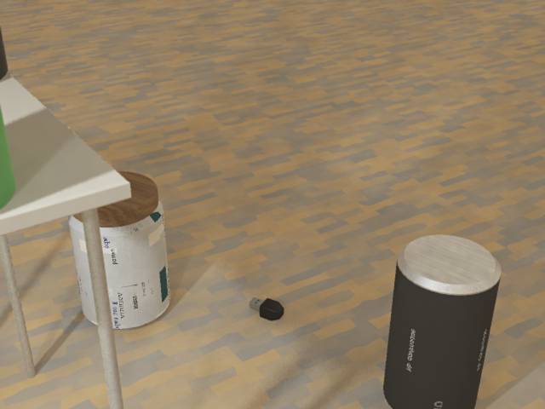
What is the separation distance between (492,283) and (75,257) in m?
0.318

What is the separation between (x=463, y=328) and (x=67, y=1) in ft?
4.422

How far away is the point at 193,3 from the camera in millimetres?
1540

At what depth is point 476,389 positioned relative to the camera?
1.608 ft

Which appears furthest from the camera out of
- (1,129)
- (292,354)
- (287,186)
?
(287,186)

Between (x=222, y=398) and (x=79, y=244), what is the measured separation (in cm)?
16.0

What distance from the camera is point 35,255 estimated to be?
2.241 feet

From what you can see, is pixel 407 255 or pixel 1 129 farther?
pixel 407 255

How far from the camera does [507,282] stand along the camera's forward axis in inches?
25.48

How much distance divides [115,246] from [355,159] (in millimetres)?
405

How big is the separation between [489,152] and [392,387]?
475 mm

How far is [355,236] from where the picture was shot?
715 millimetres

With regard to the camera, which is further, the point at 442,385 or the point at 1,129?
the point at 442,385

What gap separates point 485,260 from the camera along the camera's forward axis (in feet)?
1.507

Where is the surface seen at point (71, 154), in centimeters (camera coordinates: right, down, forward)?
(-8.1, -2.0, 28.8)

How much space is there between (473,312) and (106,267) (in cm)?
27.4

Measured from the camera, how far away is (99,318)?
1.032 ft

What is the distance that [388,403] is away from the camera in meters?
0.508

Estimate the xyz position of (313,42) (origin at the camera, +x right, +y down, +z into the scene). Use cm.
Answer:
(7.5, -29.5, 129.6)

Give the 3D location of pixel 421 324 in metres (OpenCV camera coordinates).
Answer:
(0.095, 0.076, 0.454)

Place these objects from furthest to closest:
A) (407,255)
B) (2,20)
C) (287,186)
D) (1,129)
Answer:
(2,20), (287,186), (407,255), (1,129)

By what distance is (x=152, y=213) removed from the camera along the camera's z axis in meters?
0.557
